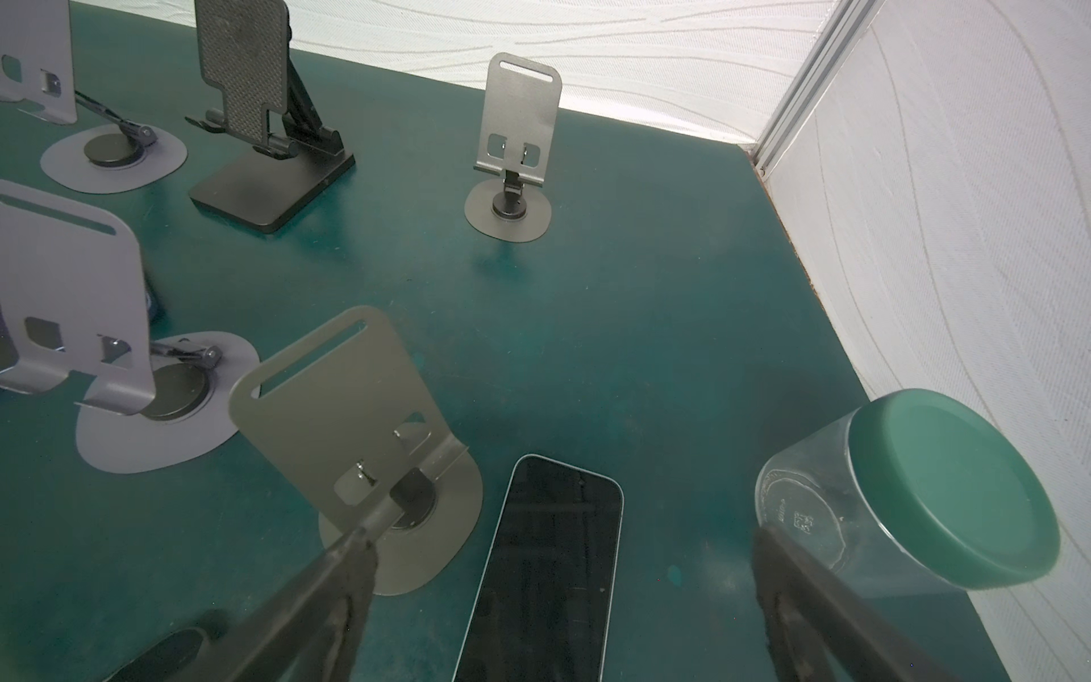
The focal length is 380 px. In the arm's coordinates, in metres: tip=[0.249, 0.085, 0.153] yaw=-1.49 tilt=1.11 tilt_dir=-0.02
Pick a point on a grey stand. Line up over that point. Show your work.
Grey stand: pixel (346, 424)
Spot straight below the gripper: (508, 594)
Offset right in the picture ≈ -0.075 m
Offset up in the picture ≈ 0.046 m
Picture right, in the arm's axes = (cos(yaw), sin(yaw)) = (cos(-1.49), sin(-1.49)) = (0.081, -0.997)
Picture up, in the arm's axes = (-sin(yaw), cos(yaw)) = (0.997, 0.081)
Move = offset right × picture right + offset up × picture up = -0.075 × (0.081, -0.997) + 0.046 × (0.997, 0.081) = (0.040, 0.079) m
Goal = tip + move = (0.249, 0.085) + (0.040, 0.079) = (0.289, 0.164) m
Distance to move = √(0.040² + 0.079²) = 0.089 m
Already lined up (within 0.02 m)? 0.089 ≥ 0.02, so no
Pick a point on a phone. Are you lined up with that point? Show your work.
Phone: pixel (536, 631)
Spot straight below the gripper: (508, 594)
Offset right in the picture ≈ 0.016 m
Offset up in the picture ≈ -0.015 m
Picture right, in the arm's axes = (cos(yaw), sin(yaw)) = (cos(-1.49), sin(-1.49)) = (0.081, -0.997)
Picture up, in the arm's axes = (-sin(yaw), cos(yaw)) = (0.997, 0.081)
Move = offset right × picture right + offset up × picture up = 0.016 × (0.081, -0.997) + (-0.015) × (0.997, 0.081) = (-0.014, -0.017) m
Goal = tip + move = (0.249, 0.085) + (-0.014, -0.017) = (0.235, 0.068) m
Distance to move = √((-0.014)² + (-0.017)²) = 0.022 m
Lined up (within 0.02 m)? 0.022 ≥ 0.02, so no
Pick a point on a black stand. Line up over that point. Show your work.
Black stand: pixel (259, 190)
Spot straight below the gripper: (508, 594)
Offset right in the picture ≈ -0.226 m
Offset up in the picture ≈ 0.262 m
Picture right, in the arm's axes = (cos(yaw), sin(yaw)) = (cos(-1.49), sin(-1.49)) = (0.081, -0.997)
Picture up, in the arm's axes = (-sin(yaw), cos(yaw)) = (0.997, 0.081)
Move = offset right × picture right + offset up × picture up = -0.226 × (0.081, -0.997) + 0.262 × (0.997, 0.081) = (0.243, 0.247) m
Goal = tip + move = (0.249, 0.085) + (0.243, 0.247) = (0.492, 0.332) m
Distance to move = √(0.243² + 0.247²) = 0.346 m
Already lined up (within 0.02 m)? 0.346 ≥ 0.02, so no
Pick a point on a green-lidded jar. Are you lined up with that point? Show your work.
Green-lidded jar: pixel (907, 493)
Spot straight below the gripper: (508, 594)
Offset right in the picture ≈ 0.162 m
Offset up in the picture ≈ 0.028 m
Picture right, in the arm's axes = (cos(yaw), sin(yaw)) = (cos(-1.49), sin(-1.49)) = (0.081, -0.997)
Picture up, in the arm's axes = (-sin(yaw), cos(yaw)) = (0.997, 0.081)
Move = offset right × picture right + offset up × picture up = 0.162 × (0.081, -0.997) + 0.028 × (0.997, 0.081) = (0.041, -0.159) m
Goal = tip + move = (0.249, 0.085) + (0.041, -0.159) = (0.290, -0.074) m
Distance to move = √(0.041² + (-0.159)²) = 0.164 m
Lined up (within 0.02 m)? 0.164 ≥ 0.02, so no
